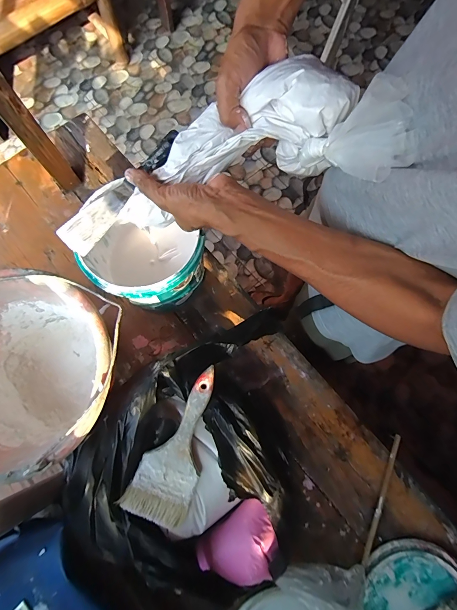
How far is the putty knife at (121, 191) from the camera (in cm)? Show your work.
Edge pixels: (178, 132), (67, 246)
True span across the line of sight ≈ 20.5 cm
Span in pixels = sqrt((178 - 67)^2 + (246 - 132)^2) = 159 px
Focal length ≈ 310 px
Distance from the camera = focal length * true span / span in pixels = 310 * 20.5 / 159 = 40.0 cm
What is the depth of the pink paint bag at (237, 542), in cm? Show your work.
Edge pixels: (248, 498), (248, 586)
True span across the line of sight ≈ 11.2 cm
Span in pixels = 586 - 498 = 88 px
Distance from the camera = focal length * true span / span in pixels = 310 * 11.2 / 88 = 39.5 cm
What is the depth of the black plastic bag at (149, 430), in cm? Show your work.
Edge pixels: (225, 329), (225, 605)
True span across the line of sight ≈ 36.4 cm
Span in pixels = 605 - 329 = 276 px
Distance from the camera = focal length * true span / span in pixels = 310 * 36.4 / 276 = 40.9 cm
